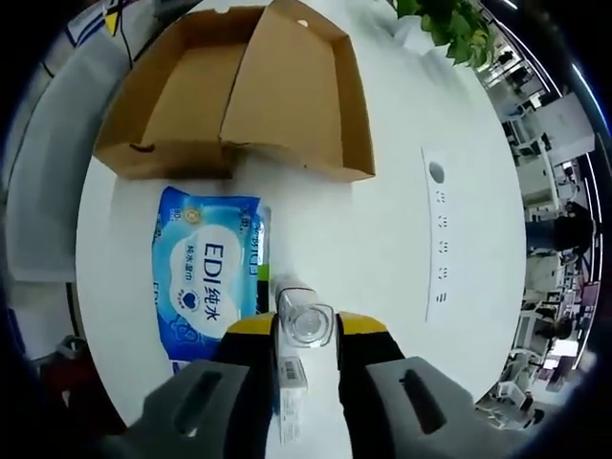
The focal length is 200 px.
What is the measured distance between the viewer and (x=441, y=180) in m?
0.290

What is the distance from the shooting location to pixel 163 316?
152mm

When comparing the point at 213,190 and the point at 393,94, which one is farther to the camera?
the point at 393,94

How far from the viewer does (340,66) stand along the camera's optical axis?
9.80 inches

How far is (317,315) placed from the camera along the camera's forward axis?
0.341ft

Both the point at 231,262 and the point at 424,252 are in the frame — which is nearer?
the point at 231,262

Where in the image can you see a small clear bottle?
[298,304]

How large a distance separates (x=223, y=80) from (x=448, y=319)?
541mm

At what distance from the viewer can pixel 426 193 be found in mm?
277

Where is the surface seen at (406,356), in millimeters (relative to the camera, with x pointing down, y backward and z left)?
(205, -239, -157)

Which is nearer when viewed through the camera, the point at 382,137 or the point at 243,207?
the point at 243,207

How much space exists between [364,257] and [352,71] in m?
0.273

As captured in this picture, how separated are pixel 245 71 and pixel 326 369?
13.97 inches

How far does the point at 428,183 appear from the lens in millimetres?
281

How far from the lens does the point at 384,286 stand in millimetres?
243

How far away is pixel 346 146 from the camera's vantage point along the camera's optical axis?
239 mm

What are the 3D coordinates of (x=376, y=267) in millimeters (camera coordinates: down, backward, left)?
(53, -243, -89)

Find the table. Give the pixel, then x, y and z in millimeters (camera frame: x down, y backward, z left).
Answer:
(383,238), at (16, -250, -101)

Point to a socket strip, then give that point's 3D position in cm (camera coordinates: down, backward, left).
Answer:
[440,238], at (2.0, -27.3, -21.5)

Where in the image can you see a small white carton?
(287, 405)

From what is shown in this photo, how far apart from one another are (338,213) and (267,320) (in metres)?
0.169

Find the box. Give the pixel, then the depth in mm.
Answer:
(238, 87), 142 mm
